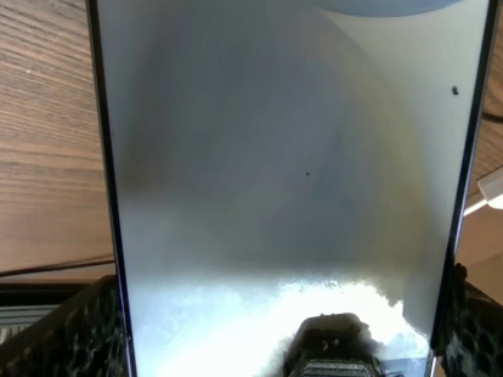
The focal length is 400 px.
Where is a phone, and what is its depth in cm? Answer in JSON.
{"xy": [292, 52], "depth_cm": 6.7}
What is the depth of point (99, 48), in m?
0.066
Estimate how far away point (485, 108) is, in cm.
27.5
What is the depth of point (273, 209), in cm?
8.0
